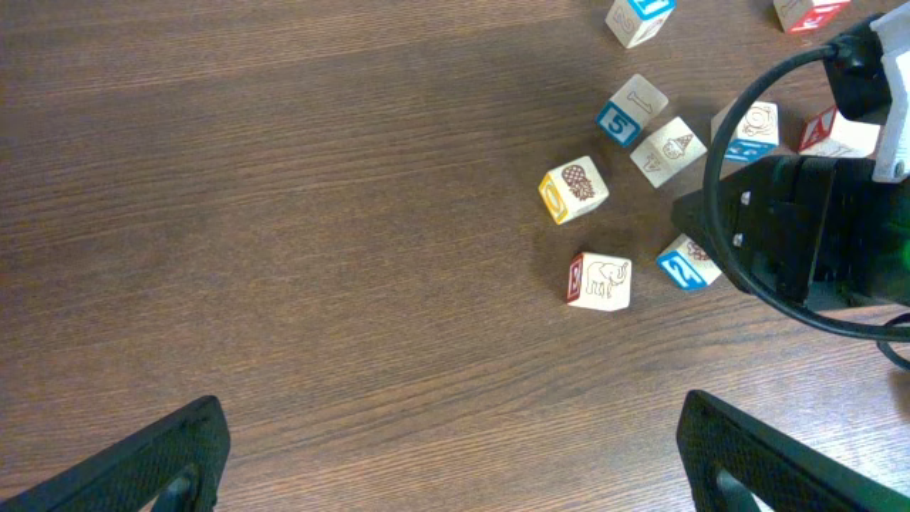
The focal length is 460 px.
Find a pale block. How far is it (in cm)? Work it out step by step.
Pixel: (668, 151)
Endpoints: (654, 133), (680, 170)
Apparent size = sqrt((680 - 654)^2 + (170 - 133)^2) = 45 px
True size: about 3.0 cm
Distance from the camera = focal length * true size / apparent size = 460 * 3.0 / 45 = 30.7 cm
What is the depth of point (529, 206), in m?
0.321
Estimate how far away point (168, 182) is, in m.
0.313
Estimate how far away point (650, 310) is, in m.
0.308
